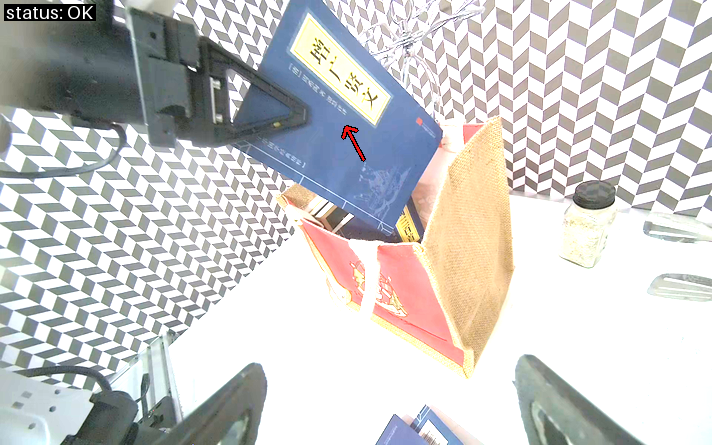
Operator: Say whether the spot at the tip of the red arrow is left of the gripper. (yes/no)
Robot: Yes.
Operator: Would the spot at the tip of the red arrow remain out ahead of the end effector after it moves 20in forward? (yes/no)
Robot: No.
